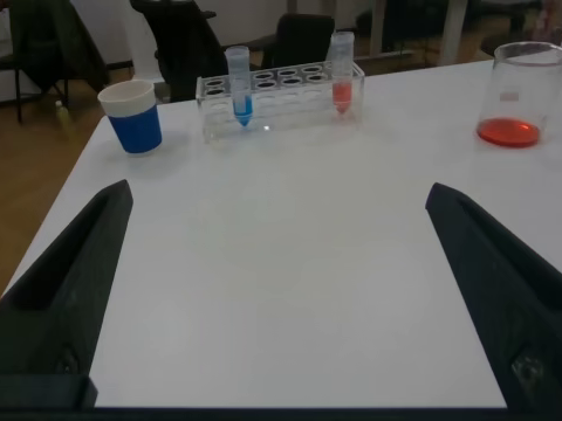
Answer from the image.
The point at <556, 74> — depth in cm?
The estimated depth of the point at <556, 74> from the camera is 43.1 centimeters.

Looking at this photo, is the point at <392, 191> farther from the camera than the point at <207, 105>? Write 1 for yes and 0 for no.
0

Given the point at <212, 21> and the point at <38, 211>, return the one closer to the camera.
The point at <212, 21> and the point at <38, 211> differ in depth, and the closer of them is the point at <38, 211>.

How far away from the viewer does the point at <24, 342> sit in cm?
From the lens, the point at <24, 342> is about 7.2 centimeters away.

